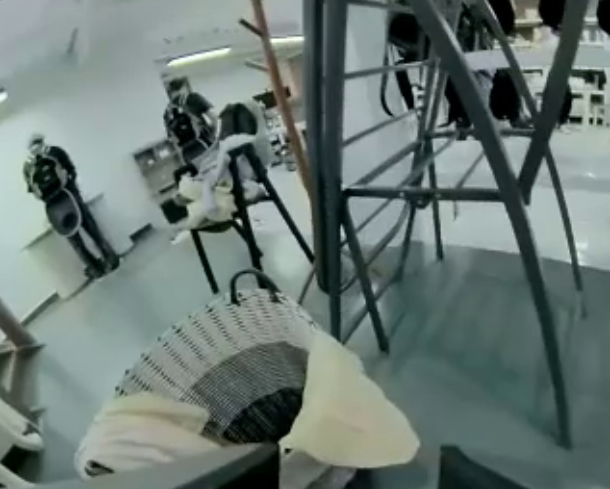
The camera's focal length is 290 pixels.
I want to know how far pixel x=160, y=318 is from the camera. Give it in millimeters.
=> Roughly 1600 mm.
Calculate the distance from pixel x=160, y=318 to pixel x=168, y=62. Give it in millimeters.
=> I'd say 4859 mm.
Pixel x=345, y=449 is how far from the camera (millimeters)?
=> I'd estimate 270 mm.
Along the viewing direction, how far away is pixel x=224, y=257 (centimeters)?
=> The camera is 202.1 cm from pixel x=224, y=257.
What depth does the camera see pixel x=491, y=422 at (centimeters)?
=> Estimated at 50.3 cm.
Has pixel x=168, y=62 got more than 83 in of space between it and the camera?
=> Yes
